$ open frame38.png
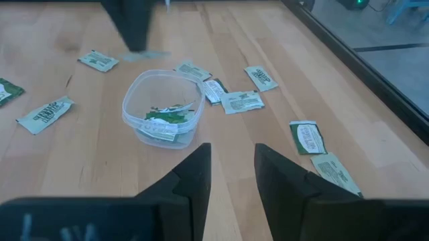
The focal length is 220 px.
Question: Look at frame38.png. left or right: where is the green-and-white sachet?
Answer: Right

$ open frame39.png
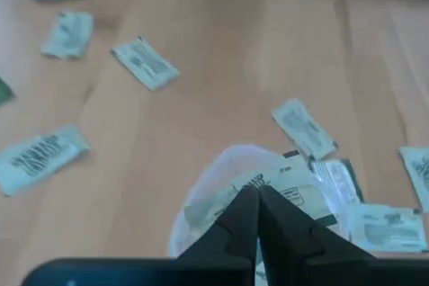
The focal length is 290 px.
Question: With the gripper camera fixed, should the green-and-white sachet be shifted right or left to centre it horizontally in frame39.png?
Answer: Right

